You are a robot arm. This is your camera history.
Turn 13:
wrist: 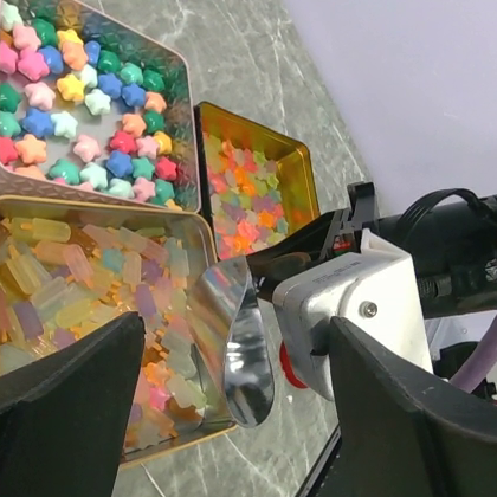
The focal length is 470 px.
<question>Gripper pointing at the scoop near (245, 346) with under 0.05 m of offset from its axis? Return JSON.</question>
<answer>{"value": true}</answer>
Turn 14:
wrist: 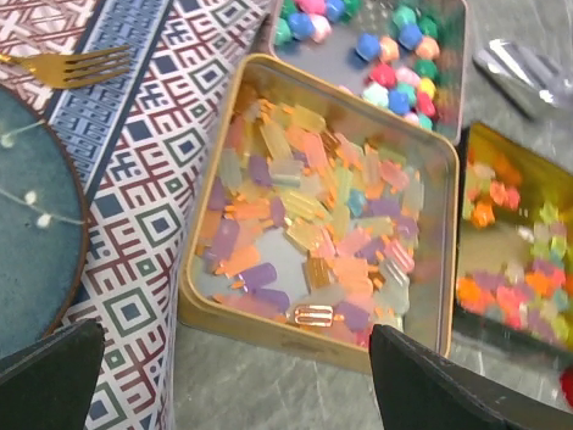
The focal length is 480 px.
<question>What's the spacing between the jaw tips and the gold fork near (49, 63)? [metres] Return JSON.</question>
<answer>{"value_m": 0.270}</answer>
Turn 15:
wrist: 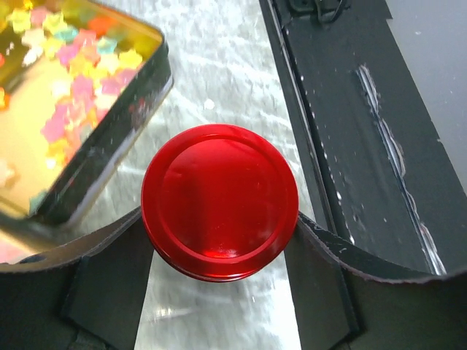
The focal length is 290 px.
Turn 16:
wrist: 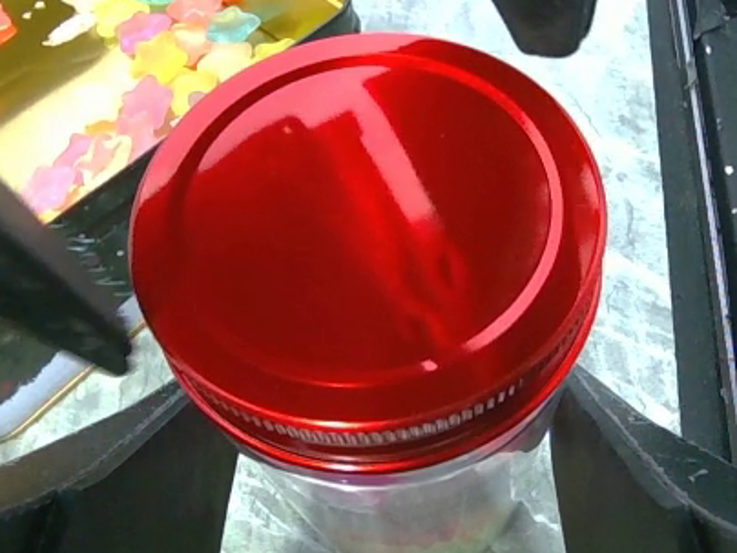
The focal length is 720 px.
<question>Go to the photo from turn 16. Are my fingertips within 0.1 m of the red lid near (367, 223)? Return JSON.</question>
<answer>{"value": true}</answer>
